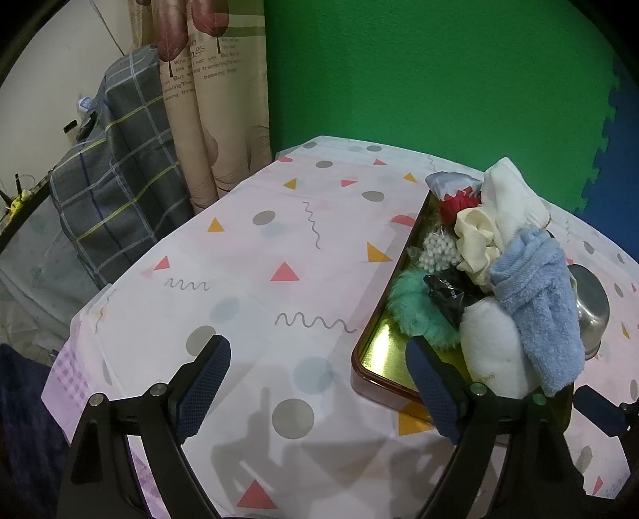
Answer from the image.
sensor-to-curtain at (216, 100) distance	33.1cm
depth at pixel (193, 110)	33.9cm
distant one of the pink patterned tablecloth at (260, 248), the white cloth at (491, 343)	The pink patterned tablecloth
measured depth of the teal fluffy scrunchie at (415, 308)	18.1cm
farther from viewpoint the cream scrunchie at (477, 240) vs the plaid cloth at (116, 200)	The plaid cloth
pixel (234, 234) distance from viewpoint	29.7cm
